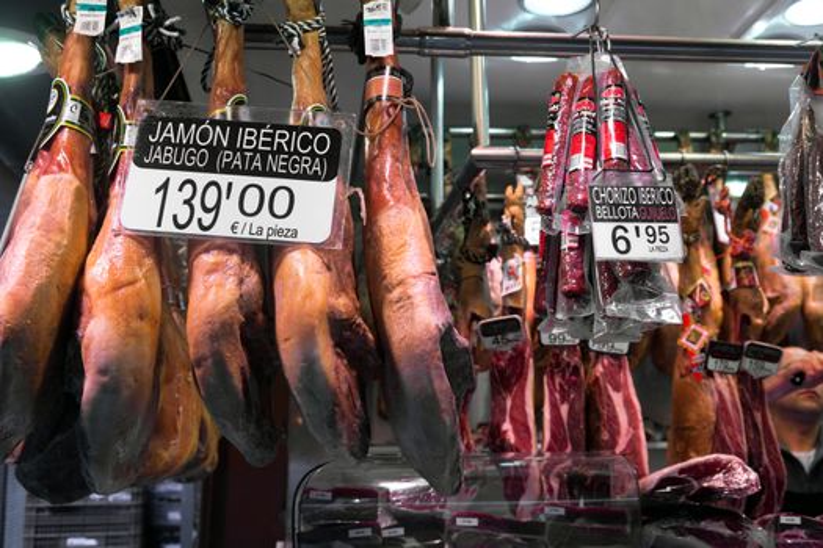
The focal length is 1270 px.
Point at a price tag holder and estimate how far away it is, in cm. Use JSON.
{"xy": [239, 174], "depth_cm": 200.9}
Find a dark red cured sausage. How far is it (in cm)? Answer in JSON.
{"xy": [555, 143], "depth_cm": 257.0}
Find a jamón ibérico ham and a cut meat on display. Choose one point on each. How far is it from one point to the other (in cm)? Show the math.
Jamón ibérico ham: pixel (231, 302), depth ≈ 190.1 cm
Cut meat on display: pixel (119, 331), depth ≈ 188.4 cm
Gap across the image ≈ 16.8 cm
Depth gap = 190.1 - 188.4 = 1.7 cm
Distance = √(gap across the image² + depth gap²) = √(16.8² + 1.7²) = 16.9 cm
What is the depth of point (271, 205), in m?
1.989
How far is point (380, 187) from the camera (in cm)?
209.2
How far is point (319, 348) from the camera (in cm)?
187.0
